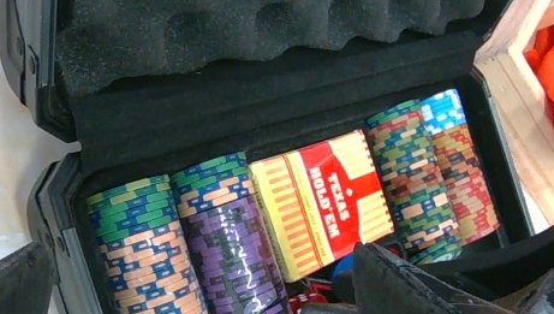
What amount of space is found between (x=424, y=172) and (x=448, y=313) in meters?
0.245

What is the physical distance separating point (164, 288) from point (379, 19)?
0.191 meters

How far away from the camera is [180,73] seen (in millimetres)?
221

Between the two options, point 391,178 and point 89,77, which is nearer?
point 89,77

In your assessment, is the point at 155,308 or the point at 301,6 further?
the point at 301,6

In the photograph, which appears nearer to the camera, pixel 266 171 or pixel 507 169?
pixel 266 171

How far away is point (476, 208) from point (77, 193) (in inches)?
10.52

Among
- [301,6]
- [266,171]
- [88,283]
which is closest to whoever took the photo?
[88,283]

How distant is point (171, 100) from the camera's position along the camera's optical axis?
206 mm

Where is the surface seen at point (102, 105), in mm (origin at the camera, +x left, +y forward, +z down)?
(65, 187, -19)

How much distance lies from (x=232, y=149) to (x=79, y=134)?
0.085 meters

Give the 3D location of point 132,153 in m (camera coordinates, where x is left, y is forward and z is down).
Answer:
(0.058, 0.201, -0.001)

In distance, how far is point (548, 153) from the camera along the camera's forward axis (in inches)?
17.98

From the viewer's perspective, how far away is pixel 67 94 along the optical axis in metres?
0.180

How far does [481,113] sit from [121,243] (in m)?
0.284

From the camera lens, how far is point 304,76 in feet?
0.858

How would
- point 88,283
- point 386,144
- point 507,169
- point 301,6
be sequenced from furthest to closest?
point 507,169
point 386,144
point 301,6
point 88,283

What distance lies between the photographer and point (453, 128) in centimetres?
36.5

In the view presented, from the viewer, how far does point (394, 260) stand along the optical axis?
0.421ft

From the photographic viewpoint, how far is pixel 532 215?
0.492 metres

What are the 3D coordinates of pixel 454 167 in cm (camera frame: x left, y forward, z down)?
(-11.5, 36.3, 0.8)

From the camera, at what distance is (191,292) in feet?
0.696

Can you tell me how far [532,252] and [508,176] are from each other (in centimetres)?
19.9
